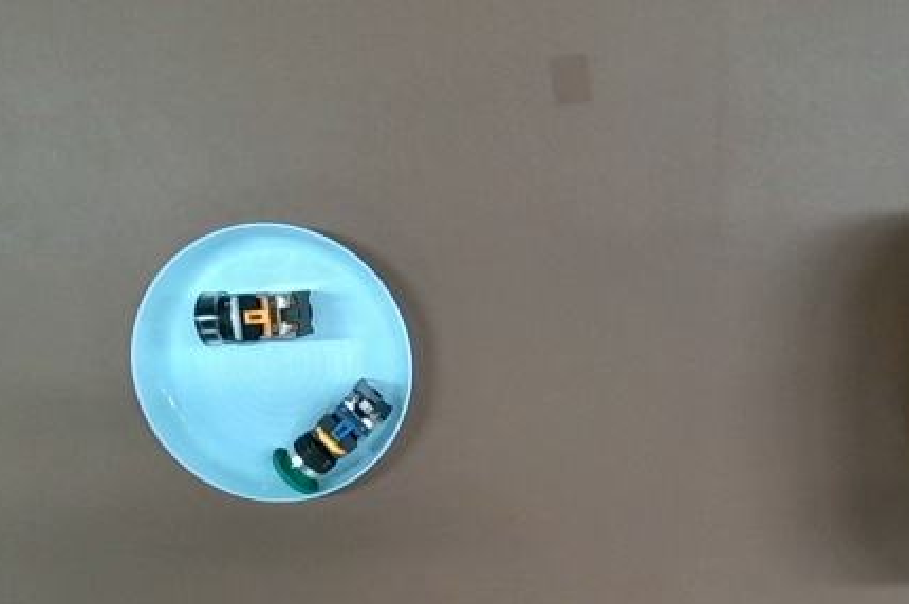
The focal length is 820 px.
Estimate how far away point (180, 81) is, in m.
0.524
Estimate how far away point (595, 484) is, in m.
0.563
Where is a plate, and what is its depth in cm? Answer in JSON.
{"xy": [218, 404], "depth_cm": 55.7}
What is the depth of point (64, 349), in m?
0.555
